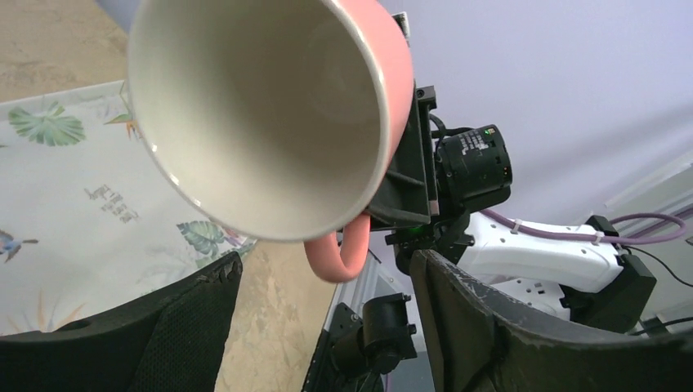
Measured from the fingertips, the leaf-printed tray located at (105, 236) is 35.4 cm away.
Compared with the fingertips, the salmon mug sits off to the side by 2.5 cm left.
The looped handle lies roughly 1.6 cm from the fingertips.
